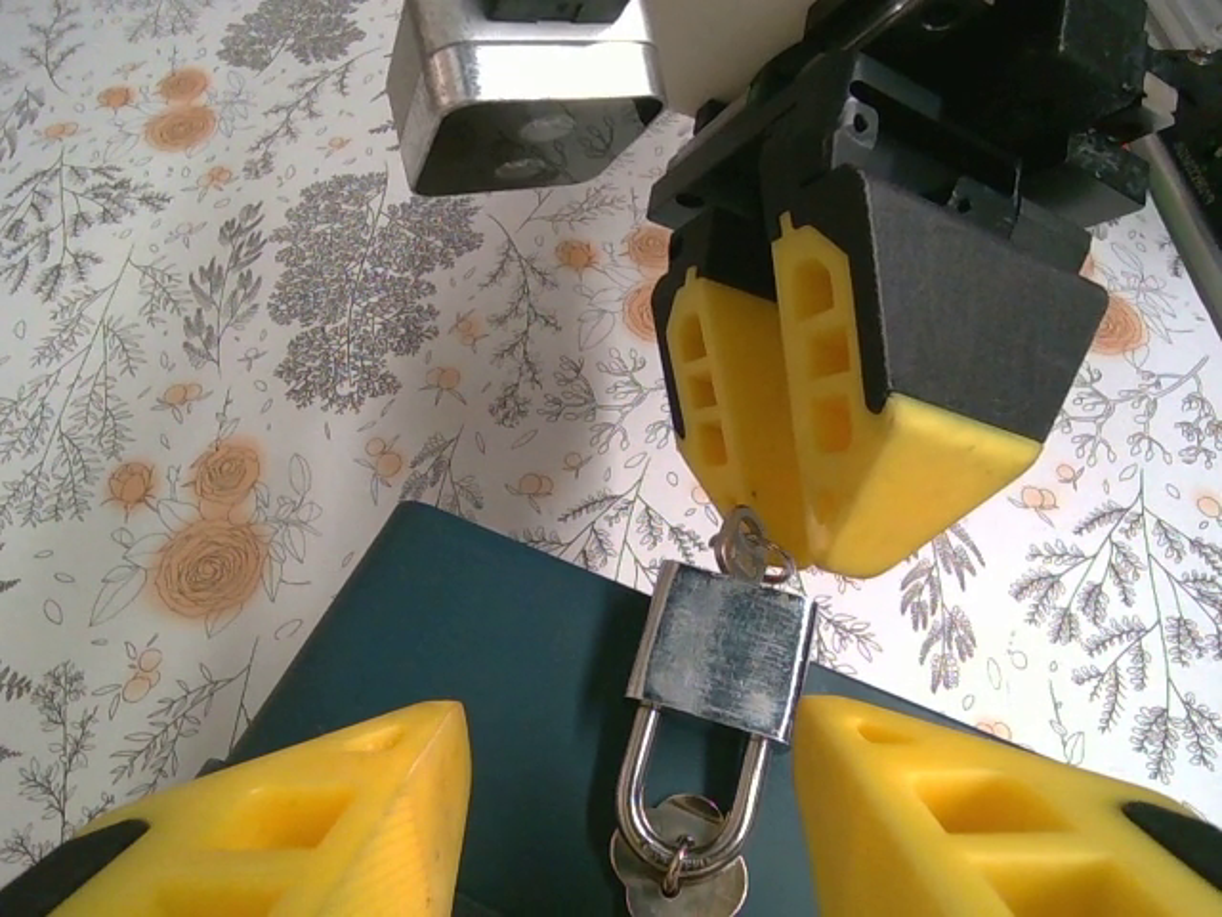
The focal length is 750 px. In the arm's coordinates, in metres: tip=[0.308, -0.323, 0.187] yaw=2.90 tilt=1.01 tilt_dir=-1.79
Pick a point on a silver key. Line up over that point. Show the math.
Silver key: at (684, 816)
Spot straight below the gripper: (639, 781)
Offset right in the picture ≈ 0.007 m
Offset up in the picture ≈ -0.006 m
Picture right, in the arm's axes = (cos(yaw), sin(yaw)) = (cos(2.90), sin(2.90)) = (-0.971, 0.239)
Picture up, in the arm's axes = (-sin(yaw), cos(yaw)) = (-0.239, -0.971)
Move = offset right × picture right + offset up × picture up = 0.007 × (-0.971, 0.239) + (-0.006) × (-0.239, -0.971) = (-0.005, 0.007) m
Target = tip + move = (0.308, -0.323) + (-0.005, 0.007) = (0.303, -0.316) m
Length of the move = √((-0.005)² + 0.007²) = 0.009 m
Lined up before the move (within 0.02 m)? 0.009 < 0.02, so yes
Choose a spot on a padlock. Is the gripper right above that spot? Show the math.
Padlock: at (722, 654)
Spot straight below the gripper: (639, 781)
Offset right in the picture ≈ 0.014 m
Offset up in the picture ≈ 0.017 m
Picture right, in the arm's axes = (cos(yaw), sin(yaw)) = (cos(2.90), sin(2.90)) = (-0.971, 0.239)
Picture up, in the arm's axes = (-sin(yaw), cos(yaw)) = (-0.239, -0.971)
Move = offset right × picture right + offset up × picture up = 0.014 × (-0.971, 0.239) + 0.017 × (-0.239, -0.971) = (-0.018, -0.013) m
Target = tip + move = (0.308, -0.323) + (-0.018, -0.013) = (0.290, -0.336) m
Length of the move = √((-0.018)² + (-0.013)²) = 0.022 m
Lined up (within 0.02 m)? 0.022 ≥ 0.02, so no
